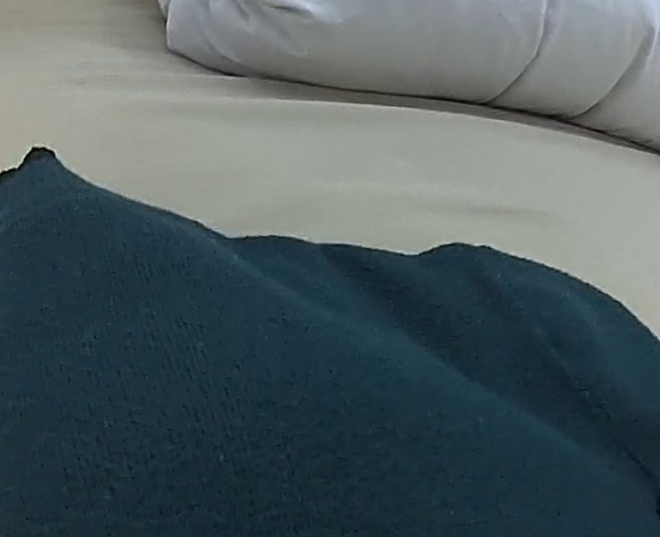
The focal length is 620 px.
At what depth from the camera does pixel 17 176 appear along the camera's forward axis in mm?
229

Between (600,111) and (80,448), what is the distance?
20.67 inches

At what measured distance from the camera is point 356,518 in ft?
0.48

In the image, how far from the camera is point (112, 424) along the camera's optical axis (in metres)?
0.15

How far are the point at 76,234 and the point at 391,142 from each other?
0.720 feet

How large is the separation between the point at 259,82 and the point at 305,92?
0.03 m

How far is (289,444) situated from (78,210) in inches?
4.72

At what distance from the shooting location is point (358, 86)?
1.378 ft

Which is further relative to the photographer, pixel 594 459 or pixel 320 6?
pixel 320 6

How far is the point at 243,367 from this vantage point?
0.17m

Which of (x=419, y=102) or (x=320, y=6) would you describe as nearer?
(x=320, y=6)

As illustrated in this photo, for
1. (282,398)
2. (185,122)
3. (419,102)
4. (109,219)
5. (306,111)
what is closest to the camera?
(282,398)

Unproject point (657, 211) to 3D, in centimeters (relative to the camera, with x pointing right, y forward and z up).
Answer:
(26.0, 45.8, 6.0)

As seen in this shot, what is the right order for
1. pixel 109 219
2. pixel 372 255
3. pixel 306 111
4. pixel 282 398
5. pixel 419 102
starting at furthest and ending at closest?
pixel 419 102 → pixel 306 111 → pixel 372 255 → pixel 109 219 → pixel 282 398

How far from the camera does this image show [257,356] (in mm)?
176

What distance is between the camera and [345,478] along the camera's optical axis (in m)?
0.15

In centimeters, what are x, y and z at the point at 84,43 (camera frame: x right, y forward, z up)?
(-19.1, 43.5, 18.4)

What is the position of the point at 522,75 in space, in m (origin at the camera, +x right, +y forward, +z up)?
(0.138, 0.450, 0.156)

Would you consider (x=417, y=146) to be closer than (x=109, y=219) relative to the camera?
No

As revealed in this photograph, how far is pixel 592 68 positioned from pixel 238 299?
0.40 m

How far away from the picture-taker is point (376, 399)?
17.4 centimetres

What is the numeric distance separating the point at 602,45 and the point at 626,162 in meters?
0.13

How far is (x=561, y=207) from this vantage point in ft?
1.26
